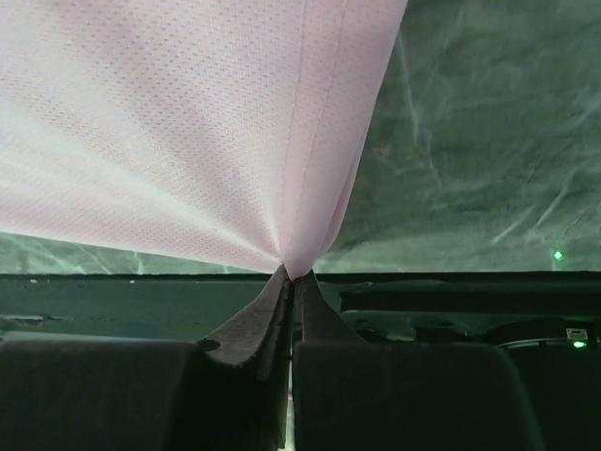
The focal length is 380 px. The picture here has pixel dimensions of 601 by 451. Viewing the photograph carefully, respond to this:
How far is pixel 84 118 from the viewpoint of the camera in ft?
0.331

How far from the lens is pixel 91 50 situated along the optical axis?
3.29 inches

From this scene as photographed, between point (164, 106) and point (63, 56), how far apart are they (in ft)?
0.075

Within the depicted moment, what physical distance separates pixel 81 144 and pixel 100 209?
0.037 metres

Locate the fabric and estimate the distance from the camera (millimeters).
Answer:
(185, 121), 97 millimeters

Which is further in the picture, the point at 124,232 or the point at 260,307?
the point at 124,232

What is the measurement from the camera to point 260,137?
9.8 cm

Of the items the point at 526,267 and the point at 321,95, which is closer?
the point at 321,95

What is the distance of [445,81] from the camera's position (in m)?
0.079

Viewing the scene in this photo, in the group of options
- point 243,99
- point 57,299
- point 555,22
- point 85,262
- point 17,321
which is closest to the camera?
point 555,22

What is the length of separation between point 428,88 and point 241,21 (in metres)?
0.041

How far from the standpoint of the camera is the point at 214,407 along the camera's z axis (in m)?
0.042

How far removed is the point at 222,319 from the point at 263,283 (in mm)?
70

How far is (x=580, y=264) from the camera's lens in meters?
0.134

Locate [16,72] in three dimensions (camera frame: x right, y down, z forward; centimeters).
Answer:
(-6.7, -3.6, 9.2)

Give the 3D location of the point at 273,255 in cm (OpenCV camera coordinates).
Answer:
(-1.0, 1.1, 14.8)

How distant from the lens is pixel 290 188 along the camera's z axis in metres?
0.113

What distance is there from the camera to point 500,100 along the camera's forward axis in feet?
0.265
